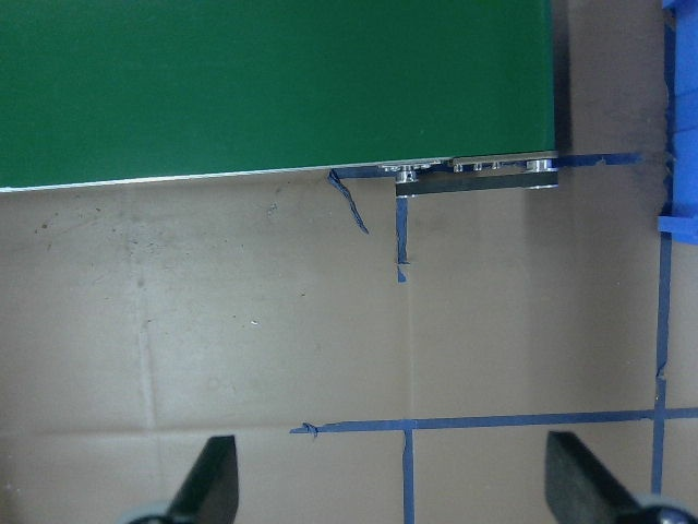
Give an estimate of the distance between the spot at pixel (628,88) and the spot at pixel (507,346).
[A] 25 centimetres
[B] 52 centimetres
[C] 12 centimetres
[A]
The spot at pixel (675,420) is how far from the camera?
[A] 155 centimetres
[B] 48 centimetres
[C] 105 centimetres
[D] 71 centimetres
[B]
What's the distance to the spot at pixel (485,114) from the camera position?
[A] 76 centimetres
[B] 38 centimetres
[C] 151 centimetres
[B]
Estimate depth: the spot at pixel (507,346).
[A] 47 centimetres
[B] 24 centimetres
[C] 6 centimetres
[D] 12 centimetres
[A]
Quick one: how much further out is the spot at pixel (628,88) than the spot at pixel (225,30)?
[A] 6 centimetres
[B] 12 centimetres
[A]
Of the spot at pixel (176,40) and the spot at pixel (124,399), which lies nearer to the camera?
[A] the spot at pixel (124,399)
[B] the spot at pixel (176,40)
[B]
